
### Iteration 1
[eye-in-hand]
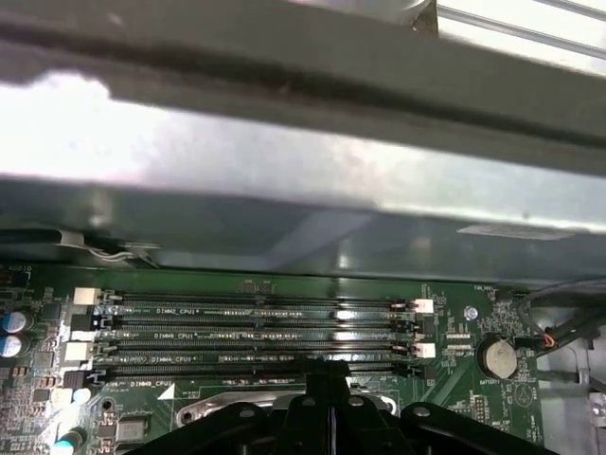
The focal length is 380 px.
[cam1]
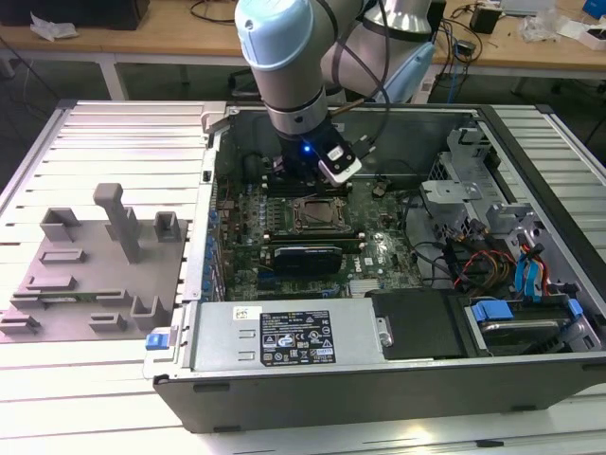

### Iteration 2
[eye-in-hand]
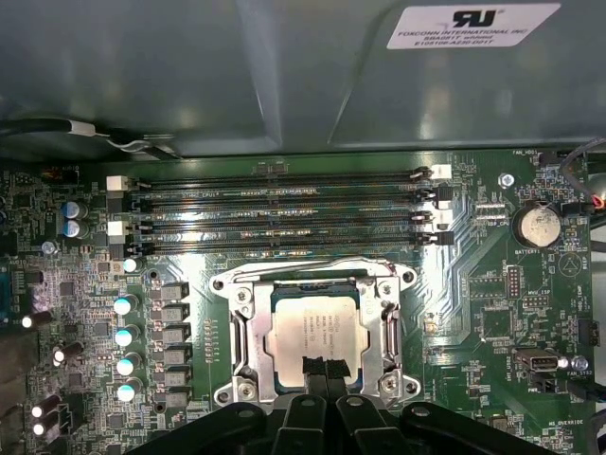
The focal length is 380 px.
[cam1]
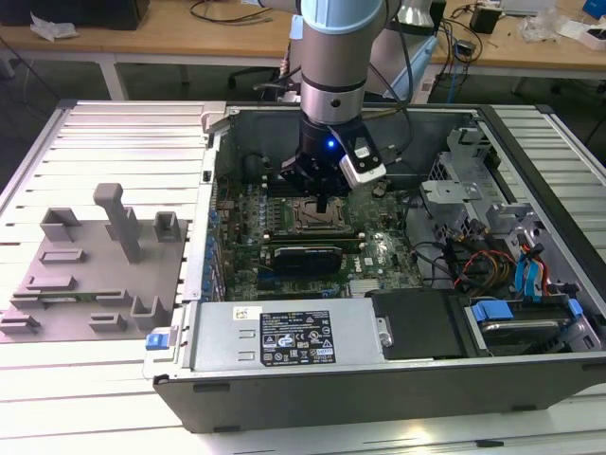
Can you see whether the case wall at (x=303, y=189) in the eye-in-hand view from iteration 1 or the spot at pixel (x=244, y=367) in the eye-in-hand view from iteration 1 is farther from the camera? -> spot at pixel (x=244, y=367) in the eye-in-hand view from iteration 1
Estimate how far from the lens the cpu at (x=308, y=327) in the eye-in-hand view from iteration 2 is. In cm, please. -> 18.0
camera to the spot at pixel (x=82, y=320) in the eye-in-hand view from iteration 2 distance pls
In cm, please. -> 18.6
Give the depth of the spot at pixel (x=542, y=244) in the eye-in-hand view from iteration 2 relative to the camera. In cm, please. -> 18.5
